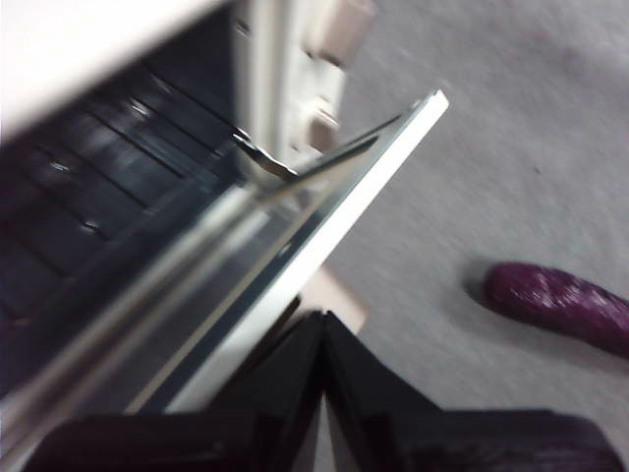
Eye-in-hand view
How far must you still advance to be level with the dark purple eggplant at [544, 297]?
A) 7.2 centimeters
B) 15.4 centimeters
B)
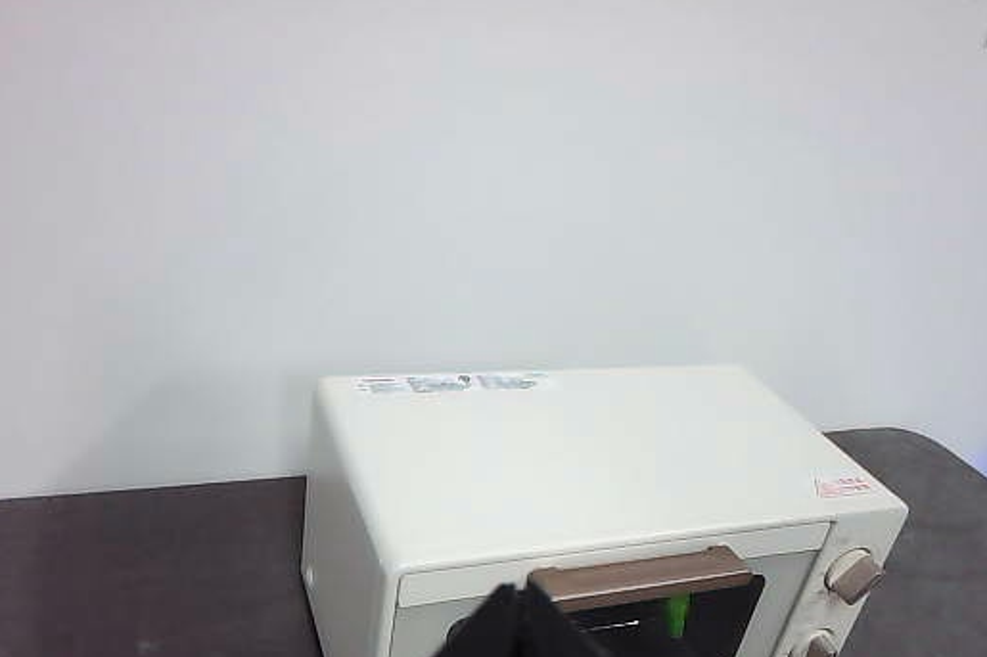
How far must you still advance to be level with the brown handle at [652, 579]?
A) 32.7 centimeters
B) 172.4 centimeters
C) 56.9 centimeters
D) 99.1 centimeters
A)
